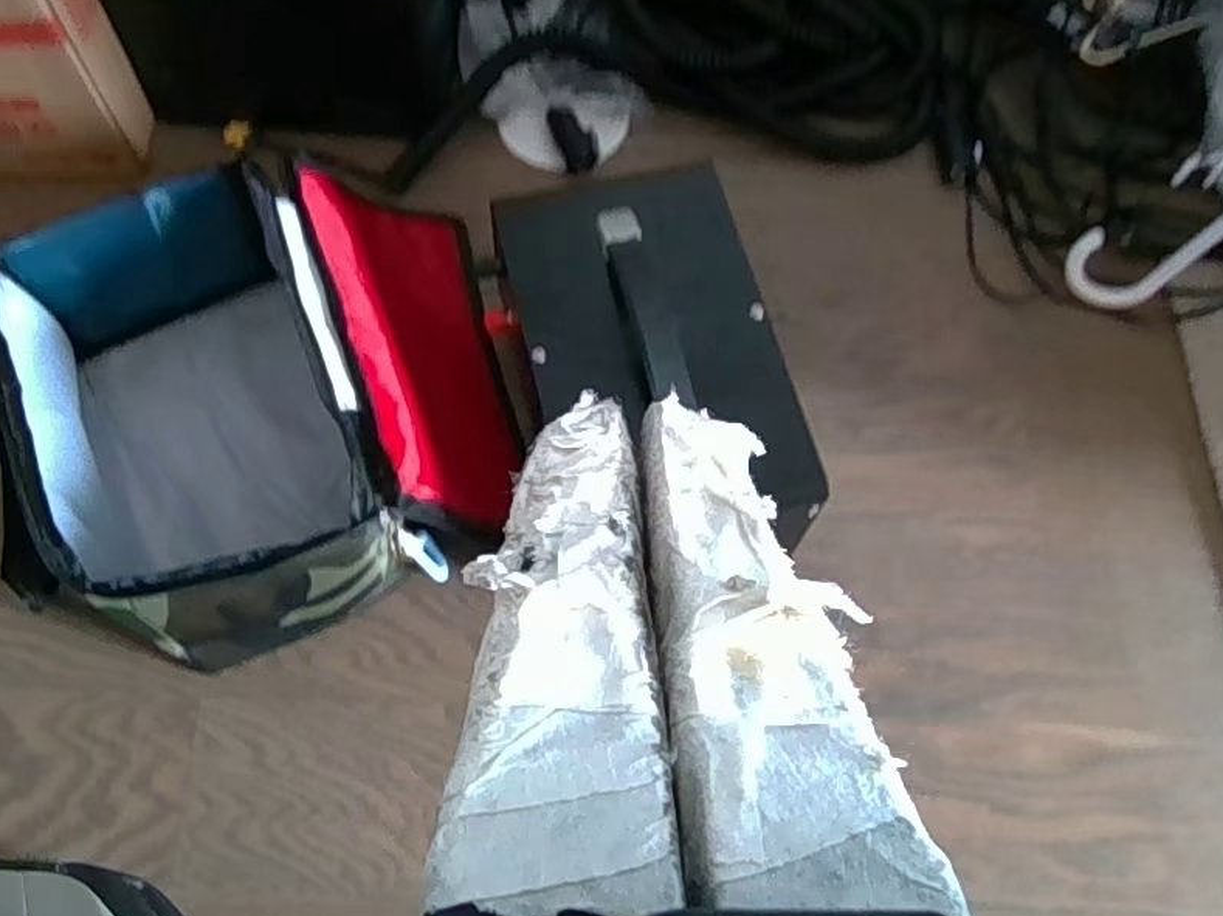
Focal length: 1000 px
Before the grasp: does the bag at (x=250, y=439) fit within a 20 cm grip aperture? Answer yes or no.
No.

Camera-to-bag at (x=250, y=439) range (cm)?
About 76.7 cm.

